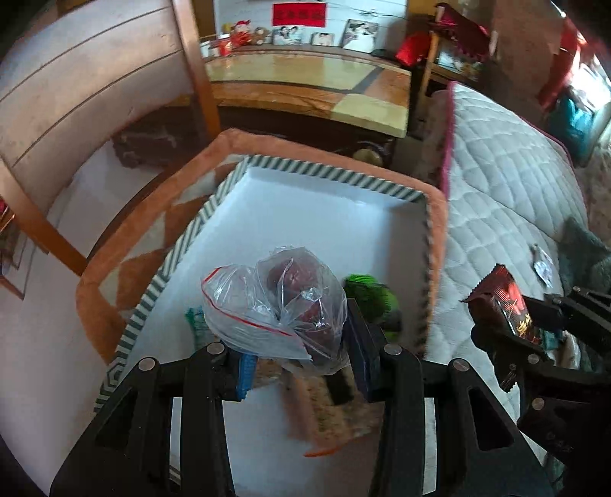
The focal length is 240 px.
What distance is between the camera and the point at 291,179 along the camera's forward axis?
10.99 inches

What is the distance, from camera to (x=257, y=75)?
630mm

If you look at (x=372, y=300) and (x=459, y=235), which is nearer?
(x=372, y=300)

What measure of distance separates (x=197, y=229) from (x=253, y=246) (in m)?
0.059

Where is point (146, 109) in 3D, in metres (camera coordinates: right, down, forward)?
(-0.227, -0.203, 0.240)

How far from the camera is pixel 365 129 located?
46.0 centimetres

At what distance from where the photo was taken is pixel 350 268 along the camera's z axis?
0.222m

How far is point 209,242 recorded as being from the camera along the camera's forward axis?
234 mm

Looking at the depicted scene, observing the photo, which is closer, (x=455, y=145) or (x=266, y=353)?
(x=266, y=353)

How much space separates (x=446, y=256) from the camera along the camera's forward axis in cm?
26.1

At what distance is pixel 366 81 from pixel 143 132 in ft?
2.436

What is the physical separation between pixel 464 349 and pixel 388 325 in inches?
5.15

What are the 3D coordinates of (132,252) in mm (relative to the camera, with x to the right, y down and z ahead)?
(-210, 3, 237)

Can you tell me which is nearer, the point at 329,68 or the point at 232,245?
the point at 232,245

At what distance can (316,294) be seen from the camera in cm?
10.2

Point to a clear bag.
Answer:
[279, 306]

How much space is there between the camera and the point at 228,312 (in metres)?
0.081

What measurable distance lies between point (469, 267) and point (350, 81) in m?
0.647

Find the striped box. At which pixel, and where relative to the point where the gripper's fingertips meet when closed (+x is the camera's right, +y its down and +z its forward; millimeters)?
(328, 174), offset (31, -122, 133)
